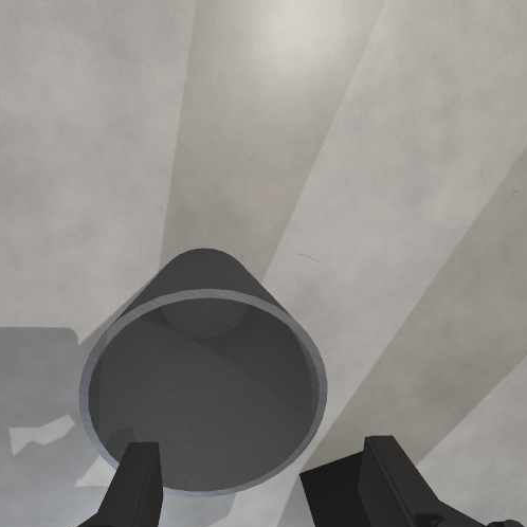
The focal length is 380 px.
**How far must I push the gripper forward so the fingertips line up with the point at (201,257)?**
89 millimeters

**What planar nudge makes the fingers point straight at the point at (386,48)?**
right by 74 millimeters, then up by 145 millimeters

**In the picture from the camera on the wrist, what's the up/down difference between the point at (201,257) and the gripper's direction line?**
up by 45 millimeters

**Please check if the fingers are aligned to the cup within 19 millimeters.**
nope

**Which direction and how far sideways to align the fingertips with the point at (203,465)?**
left by 21 millimeters

